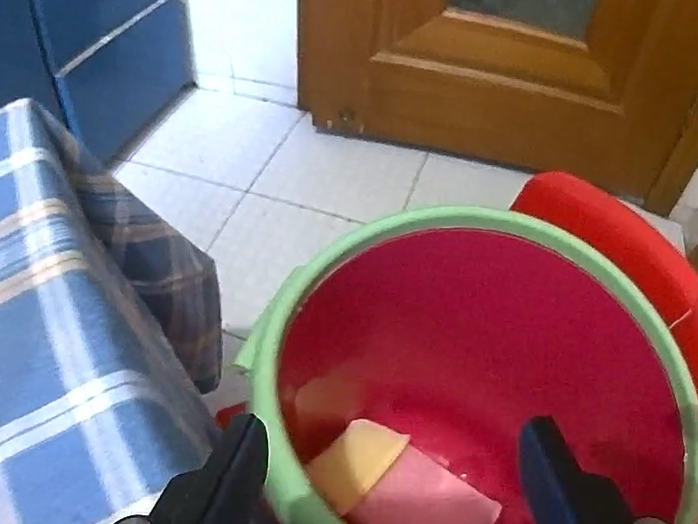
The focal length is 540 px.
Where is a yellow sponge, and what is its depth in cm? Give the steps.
Position in the image: (358, 458)
Edge pixels: (337, 439), (378, 480)
Apparent size = √((378 − 337)² + (480 − 439)²) = 58 px
True size ≈ 4.8 cm
Depth = focal length × true size ÷ apparent size = 540 × 4.8 ÷ 58 = 44.7 cm
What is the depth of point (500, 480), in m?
0.439
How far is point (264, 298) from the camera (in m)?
0.856
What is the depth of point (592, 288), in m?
0.328
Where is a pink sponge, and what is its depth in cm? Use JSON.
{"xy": [421, 513], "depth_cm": 41.2}
